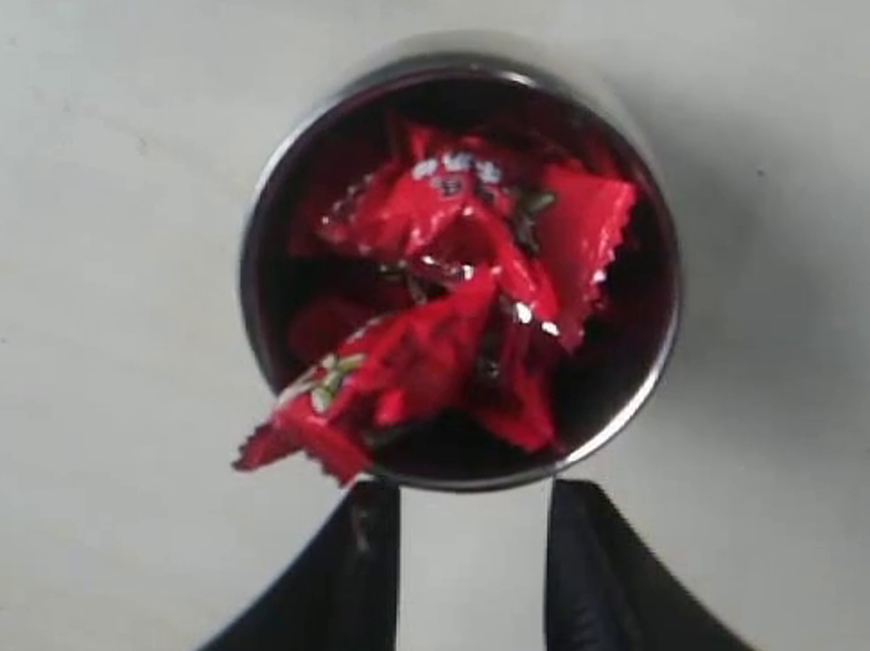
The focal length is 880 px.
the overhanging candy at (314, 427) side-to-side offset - left: 0.9in
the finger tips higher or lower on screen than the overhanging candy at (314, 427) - lower
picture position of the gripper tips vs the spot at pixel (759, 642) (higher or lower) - higher
